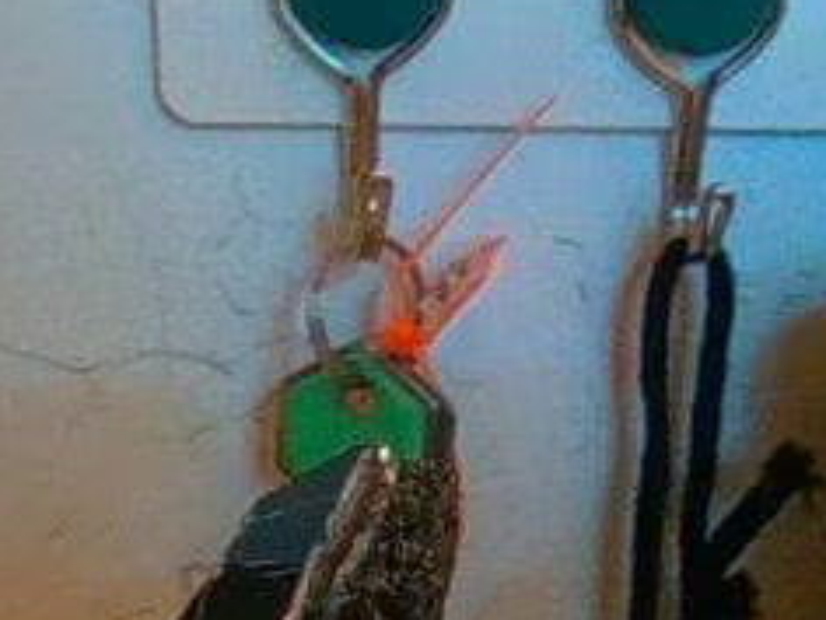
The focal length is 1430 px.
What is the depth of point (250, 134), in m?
0.14
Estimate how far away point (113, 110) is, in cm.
13.8
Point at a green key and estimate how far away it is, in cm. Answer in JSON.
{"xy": [344, 404], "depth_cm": 14.4}
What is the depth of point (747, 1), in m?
0.14
